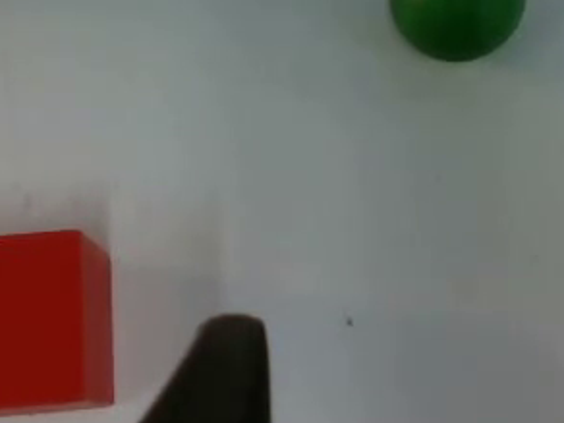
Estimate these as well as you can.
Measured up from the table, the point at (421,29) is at 0.9 in.
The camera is 15.0 in above the table.
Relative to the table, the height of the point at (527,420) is 0.0 in.
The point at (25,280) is 2.0 in above the table.
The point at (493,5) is 1.3 in above the table.
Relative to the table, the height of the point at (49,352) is 2.0 in.
